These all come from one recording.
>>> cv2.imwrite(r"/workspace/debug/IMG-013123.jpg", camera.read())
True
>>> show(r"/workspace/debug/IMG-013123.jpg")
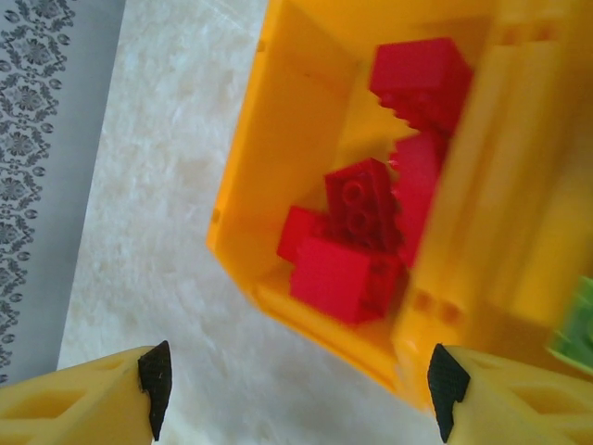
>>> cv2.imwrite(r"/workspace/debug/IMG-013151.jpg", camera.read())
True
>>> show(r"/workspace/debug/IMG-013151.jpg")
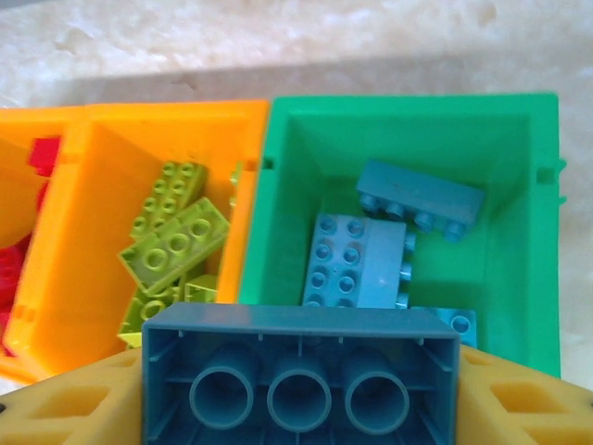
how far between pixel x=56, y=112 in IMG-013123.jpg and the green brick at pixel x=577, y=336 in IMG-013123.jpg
23.4 inches
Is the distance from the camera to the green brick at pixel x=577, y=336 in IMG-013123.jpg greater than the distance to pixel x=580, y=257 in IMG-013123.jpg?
no
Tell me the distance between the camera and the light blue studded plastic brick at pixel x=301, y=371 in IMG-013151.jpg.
2.8 inches
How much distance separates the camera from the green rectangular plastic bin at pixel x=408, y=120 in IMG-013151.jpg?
6.3 inches
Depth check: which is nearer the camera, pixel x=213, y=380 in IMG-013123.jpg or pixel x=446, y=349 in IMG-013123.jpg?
pixel x=446, y=349 in IMG-013123.jpg
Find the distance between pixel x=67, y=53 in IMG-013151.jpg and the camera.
14.0 inches
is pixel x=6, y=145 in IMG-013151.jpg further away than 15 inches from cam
no
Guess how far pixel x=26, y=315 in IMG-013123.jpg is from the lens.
20.3 inches
